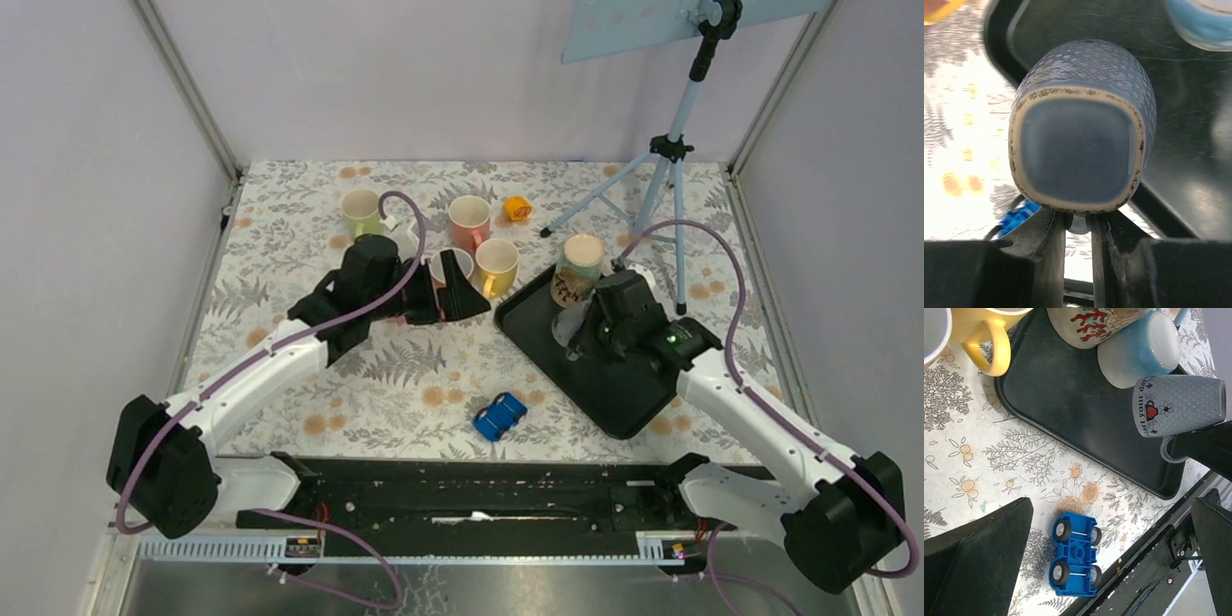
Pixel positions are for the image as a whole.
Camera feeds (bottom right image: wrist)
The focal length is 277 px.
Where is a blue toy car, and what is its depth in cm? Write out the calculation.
Location: (1073, 554)
Opposite edges: (1073, 596), (1078, 514)
Apparent size = sqrt((1078 - 1073)^2 + (596 - 514)^2) = 82 px
Actual size: about 9.5 cm
Depth = focal length * actual size / apparent size = 277 * 9.5 / 82 = 32.1 cm
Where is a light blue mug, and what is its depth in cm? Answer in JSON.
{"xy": [1145, 350], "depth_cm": 33.8}
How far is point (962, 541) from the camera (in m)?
0.083
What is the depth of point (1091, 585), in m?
0.330
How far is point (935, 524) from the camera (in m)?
0.256
